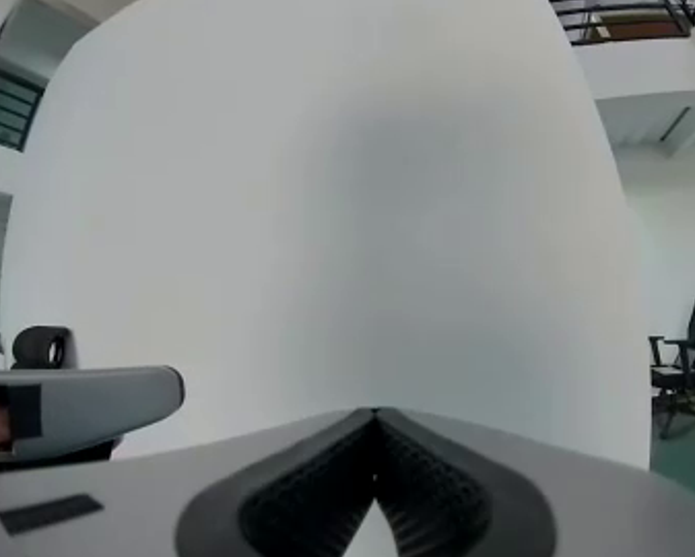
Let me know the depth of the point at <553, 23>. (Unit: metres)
0.319m.

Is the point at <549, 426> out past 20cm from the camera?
Yes.

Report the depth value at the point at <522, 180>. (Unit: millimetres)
340mm.

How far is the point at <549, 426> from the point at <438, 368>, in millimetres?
152mm.

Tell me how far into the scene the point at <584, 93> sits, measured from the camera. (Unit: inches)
11.9in.

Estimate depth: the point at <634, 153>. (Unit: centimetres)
231.4cm.

